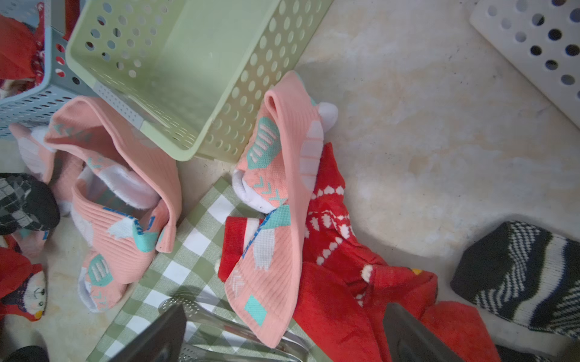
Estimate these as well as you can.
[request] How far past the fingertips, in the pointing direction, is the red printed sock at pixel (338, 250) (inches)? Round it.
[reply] 4 inches
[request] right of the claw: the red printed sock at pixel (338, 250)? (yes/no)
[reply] Yes
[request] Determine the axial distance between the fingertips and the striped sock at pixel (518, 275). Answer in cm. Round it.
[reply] 5 centimetres
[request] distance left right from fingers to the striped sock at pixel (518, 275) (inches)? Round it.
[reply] 7 inches right
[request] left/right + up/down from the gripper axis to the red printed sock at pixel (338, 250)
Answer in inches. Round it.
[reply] 2 inches right, then 2 inches down
